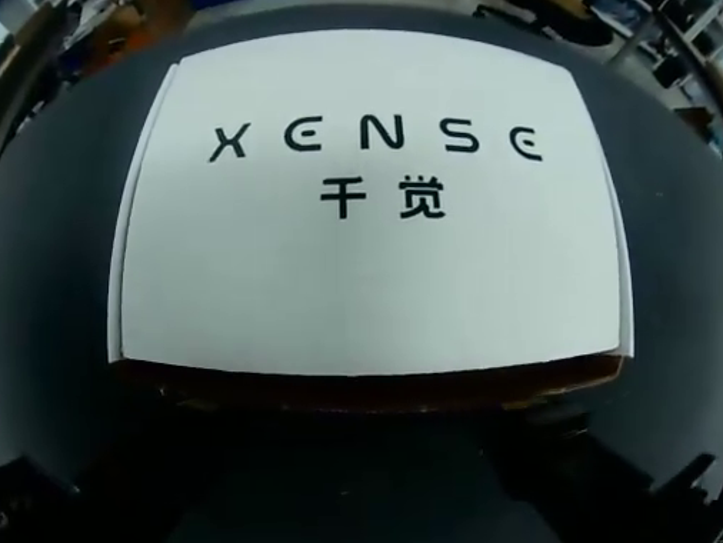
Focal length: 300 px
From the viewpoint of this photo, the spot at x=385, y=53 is 0.096m away.
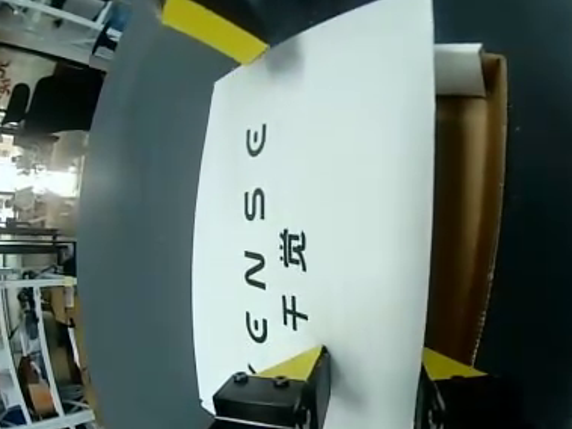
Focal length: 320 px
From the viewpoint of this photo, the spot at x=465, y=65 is 0.099m away.
